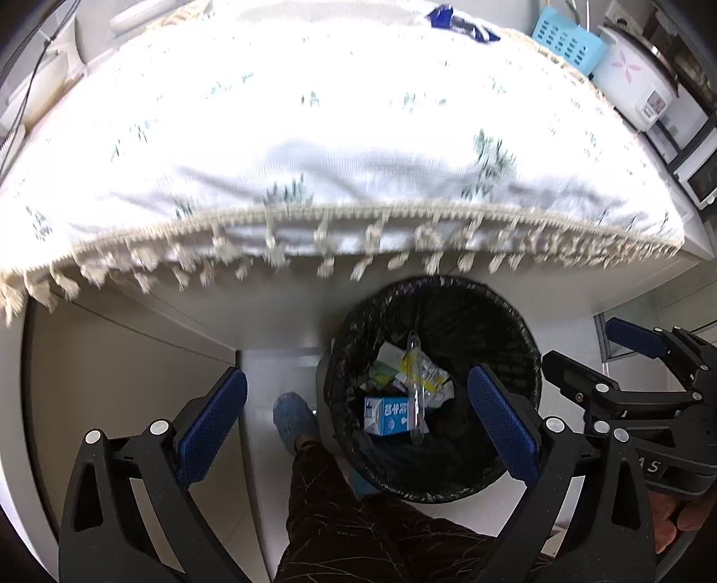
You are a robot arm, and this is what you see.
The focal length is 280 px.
Prompt: I'd like to know the distance between point (535, 254) and point (201, 145).
(A) 118 mm (B) 185 mm (C) 453 mm (D) 290 mm
Response: D

Prompt: Tell me how far into the scene point (413, 228) sits, measured from the camera.
(A) 231 mm (B) 165 mm (C) 454 mm (D) 324 mm
Response: B

Prompt: please estimate depth for point (201, 145)
(A) 61 mm (B) 22 mm (C) 102 mm (D) 36 mm
Response: C

Prompt: How far away from the viewer does point (438, 279) sit?
(A) 328 mm (B) 185 mm (C) 105 mm
Response: A

Prompt: From the camera, how far is point (535, 254)?
(A) 367 mm (B) 236 mm
Response: B

Prompt: what depth is point (400, 443) at
(A) 414 mm (B) 824 mm (C) 104 mm (D) 208 mm
Response: A

